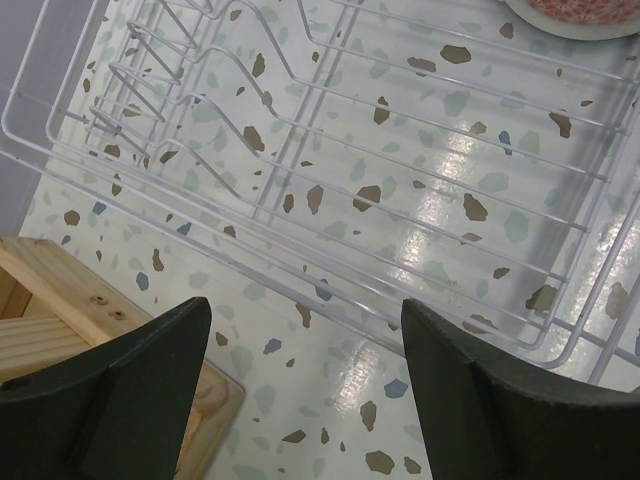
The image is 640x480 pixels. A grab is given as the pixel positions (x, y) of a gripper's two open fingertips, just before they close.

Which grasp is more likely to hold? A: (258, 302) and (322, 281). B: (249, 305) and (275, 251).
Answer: B

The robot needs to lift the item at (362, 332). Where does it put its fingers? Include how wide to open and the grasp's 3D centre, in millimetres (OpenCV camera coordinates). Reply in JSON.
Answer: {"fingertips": [[264, 303], [280, 265]], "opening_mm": 30, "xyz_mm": [-40, 30, 285]}

